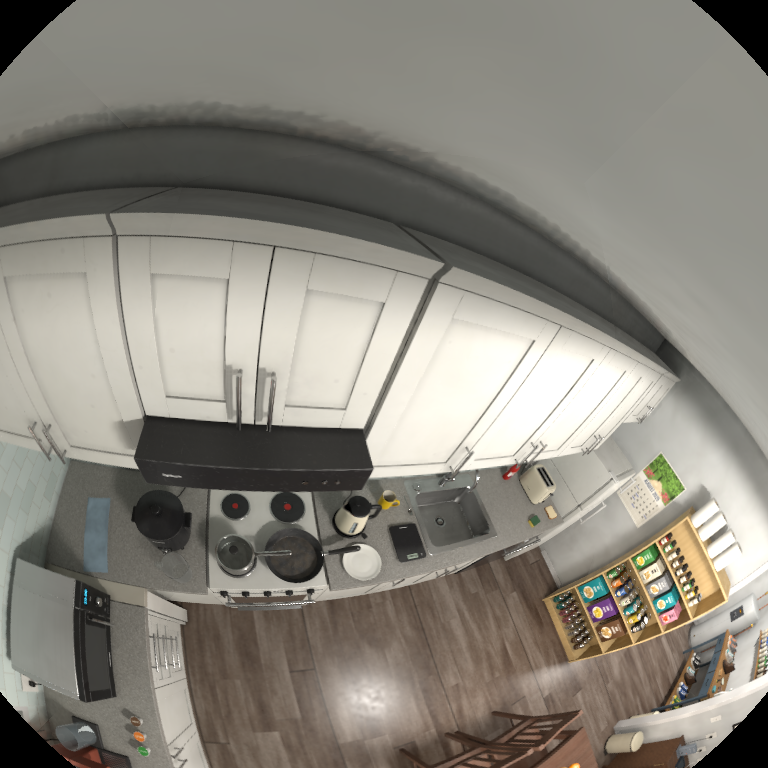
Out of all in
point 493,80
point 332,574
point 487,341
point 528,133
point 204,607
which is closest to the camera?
point 493,80

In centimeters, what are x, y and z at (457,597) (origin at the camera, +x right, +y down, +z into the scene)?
(63.7, 185.0, 205.4)

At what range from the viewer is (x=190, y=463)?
0.553m

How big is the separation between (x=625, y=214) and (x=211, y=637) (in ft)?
8.291

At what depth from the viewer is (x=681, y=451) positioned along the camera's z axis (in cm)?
148.6

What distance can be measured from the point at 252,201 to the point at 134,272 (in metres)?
0.279

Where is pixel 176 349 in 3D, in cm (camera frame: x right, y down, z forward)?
(-42.9, -7.1, 50.7)

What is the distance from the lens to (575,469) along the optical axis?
193.1 cm

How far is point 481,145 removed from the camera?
19.2 cm

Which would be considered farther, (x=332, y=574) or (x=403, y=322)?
(x=332, y=574)

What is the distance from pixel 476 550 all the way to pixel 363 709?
1.469m

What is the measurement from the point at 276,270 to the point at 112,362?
437mm

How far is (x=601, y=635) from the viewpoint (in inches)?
56.65

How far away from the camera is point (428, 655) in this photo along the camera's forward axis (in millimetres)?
1589

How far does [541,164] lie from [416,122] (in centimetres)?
11.8

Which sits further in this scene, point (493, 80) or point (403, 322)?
point (403, 322)

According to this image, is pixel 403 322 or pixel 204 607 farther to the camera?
pixel 204 607

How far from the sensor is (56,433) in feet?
1.636

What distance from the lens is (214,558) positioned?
1041mm

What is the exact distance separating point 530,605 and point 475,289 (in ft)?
10.075

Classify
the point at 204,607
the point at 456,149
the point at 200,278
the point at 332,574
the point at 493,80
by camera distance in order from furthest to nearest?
1. the point at 204,607
2. the point at 332,574
3. the point at 200,278
4. the point at 456,149
5. the point at 493,80

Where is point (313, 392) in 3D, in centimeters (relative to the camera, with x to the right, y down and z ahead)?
(-16.7, 2.0, 69.1)

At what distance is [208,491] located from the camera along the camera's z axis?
130.0cm
